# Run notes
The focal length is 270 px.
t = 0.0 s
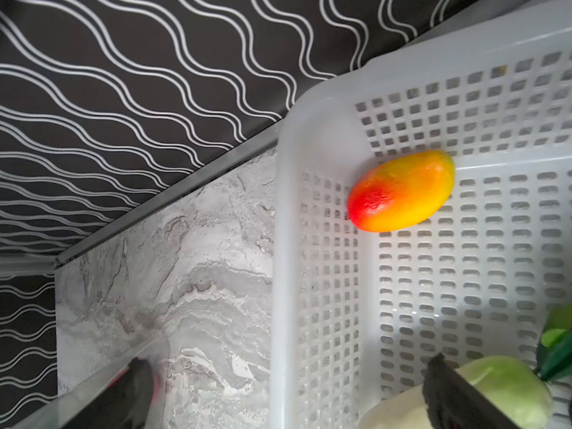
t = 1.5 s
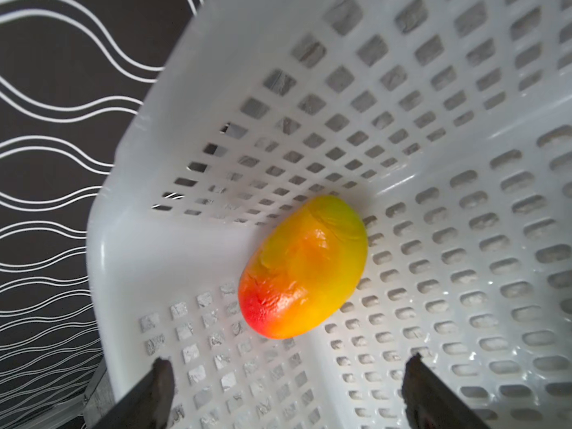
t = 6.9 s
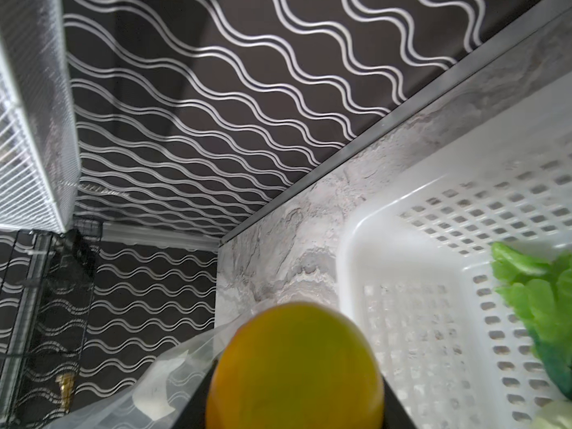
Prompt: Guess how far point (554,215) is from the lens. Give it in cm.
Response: 16.2 cm

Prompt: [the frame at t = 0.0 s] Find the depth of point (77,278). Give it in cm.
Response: 52.9 cm

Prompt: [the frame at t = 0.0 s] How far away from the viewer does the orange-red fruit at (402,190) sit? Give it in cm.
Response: 19.5 cm

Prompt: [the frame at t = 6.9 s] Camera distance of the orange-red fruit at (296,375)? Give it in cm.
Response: 6.3 cm

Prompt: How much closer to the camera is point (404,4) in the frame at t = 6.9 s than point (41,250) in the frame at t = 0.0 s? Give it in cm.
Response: 34.9 cm

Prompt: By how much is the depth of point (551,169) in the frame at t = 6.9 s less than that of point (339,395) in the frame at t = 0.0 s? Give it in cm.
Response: 7.2 cm

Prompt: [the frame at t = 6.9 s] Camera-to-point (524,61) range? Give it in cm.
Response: 21.5 cm

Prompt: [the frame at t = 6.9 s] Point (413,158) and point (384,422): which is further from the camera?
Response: point (413,158)

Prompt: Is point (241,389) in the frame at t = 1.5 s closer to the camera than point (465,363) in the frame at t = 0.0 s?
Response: yes

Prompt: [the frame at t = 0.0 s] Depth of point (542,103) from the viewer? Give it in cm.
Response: 15.8 cm

